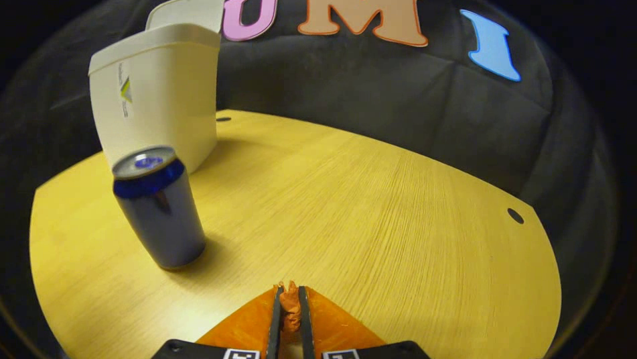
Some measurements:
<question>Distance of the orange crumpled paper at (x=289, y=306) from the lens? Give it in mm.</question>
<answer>roughly 107 millimeters</answer>
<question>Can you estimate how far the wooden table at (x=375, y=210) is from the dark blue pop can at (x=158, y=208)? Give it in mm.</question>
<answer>roughly 241 millimeters</answer>
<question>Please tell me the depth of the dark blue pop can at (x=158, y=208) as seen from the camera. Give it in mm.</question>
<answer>roughly 117 millimeters</answer>
